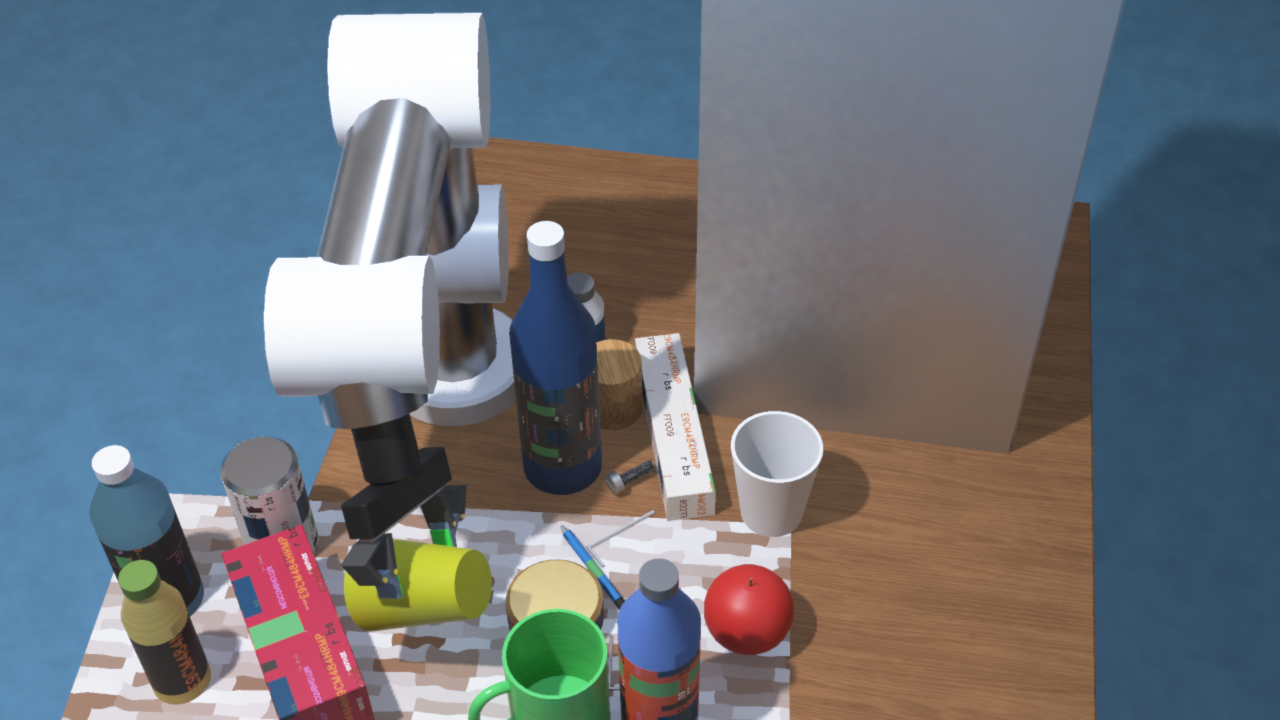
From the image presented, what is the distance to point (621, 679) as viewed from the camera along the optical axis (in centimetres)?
127.0

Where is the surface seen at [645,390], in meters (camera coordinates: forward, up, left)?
(1.534, -0.030, -0.005)

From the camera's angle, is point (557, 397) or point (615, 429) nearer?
point (557, 397)

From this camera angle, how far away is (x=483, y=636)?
1.390m

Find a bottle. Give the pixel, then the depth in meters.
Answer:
[141,524], 1.300 meters

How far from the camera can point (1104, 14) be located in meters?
1.152

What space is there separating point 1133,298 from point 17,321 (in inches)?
74.85

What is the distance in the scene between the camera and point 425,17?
128.1cm

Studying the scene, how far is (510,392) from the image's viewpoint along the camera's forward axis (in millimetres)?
1554

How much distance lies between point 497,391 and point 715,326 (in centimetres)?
23.0

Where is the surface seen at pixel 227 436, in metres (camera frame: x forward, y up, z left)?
(2.516, -0.122, 0.656)

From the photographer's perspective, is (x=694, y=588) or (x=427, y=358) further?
(x=694, y=588)

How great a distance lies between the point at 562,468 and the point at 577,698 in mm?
281

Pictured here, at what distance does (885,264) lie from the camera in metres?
1.371

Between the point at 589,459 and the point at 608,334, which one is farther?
the point at 608,334

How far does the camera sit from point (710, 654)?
137.5 centimetres

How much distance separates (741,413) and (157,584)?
57.9 cm

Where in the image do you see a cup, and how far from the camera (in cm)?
(425, 588), 126.5 cm

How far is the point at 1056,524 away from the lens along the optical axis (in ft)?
4.807
